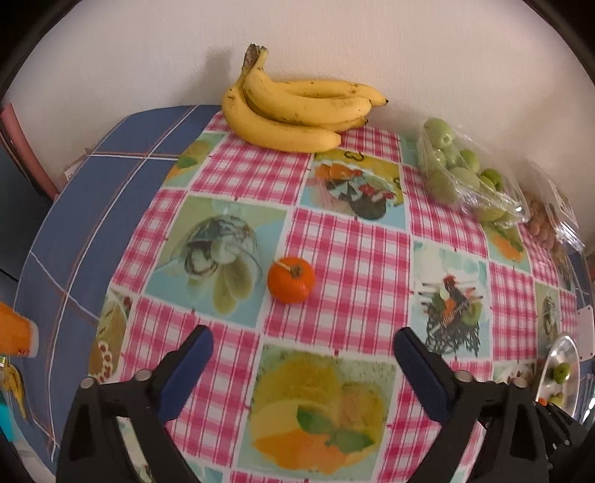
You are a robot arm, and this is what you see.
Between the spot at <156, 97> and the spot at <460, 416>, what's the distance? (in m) That's roughly 0.559 m.
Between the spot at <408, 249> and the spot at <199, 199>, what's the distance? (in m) That's roughly 0.219 m.
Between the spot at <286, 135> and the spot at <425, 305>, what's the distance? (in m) That's roughly 0.233 m.
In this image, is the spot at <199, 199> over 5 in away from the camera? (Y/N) Y
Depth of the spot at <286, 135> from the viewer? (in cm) The depth is 23.5 cm.
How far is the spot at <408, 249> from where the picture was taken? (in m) The camera is 0.209 m from the spot at <408, 249>.
